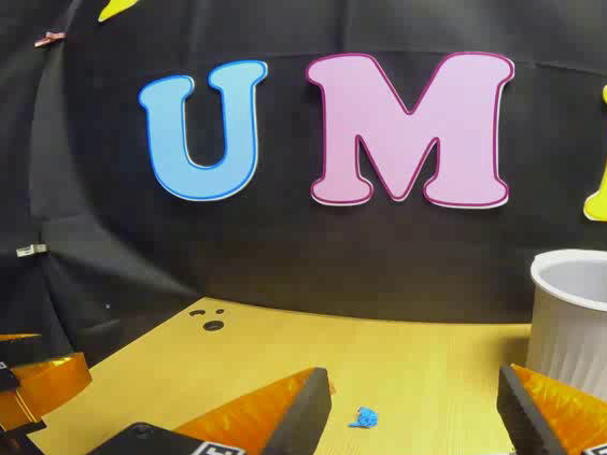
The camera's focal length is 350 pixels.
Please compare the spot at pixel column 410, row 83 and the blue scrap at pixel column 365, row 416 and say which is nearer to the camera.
blue scrap at pixel column 365, row 416
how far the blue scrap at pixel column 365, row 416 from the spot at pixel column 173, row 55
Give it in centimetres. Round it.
89
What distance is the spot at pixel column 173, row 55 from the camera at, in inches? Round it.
27
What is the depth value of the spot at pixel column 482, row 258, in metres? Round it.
0.61
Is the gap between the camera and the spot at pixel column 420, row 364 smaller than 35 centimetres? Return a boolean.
false
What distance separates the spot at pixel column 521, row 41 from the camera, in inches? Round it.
18
